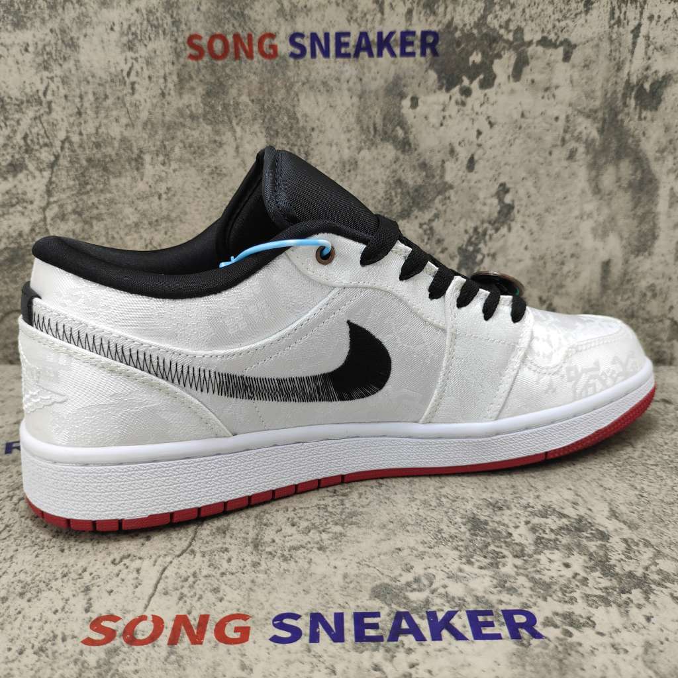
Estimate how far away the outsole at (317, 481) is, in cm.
29.6
